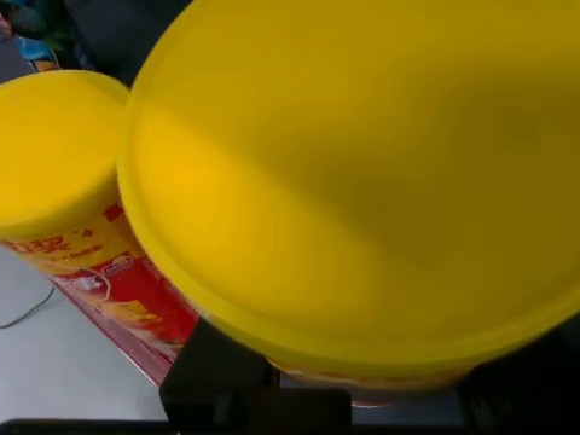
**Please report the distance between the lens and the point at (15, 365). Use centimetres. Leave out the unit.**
125.2

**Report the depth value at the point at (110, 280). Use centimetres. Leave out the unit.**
15.9

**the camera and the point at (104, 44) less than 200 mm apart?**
Nope.

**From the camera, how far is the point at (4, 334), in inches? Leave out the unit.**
51.2

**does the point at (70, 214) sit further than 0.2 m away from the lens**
Nope.

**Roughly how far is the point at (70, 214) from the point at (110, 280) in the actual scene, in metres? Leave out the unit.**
0.045

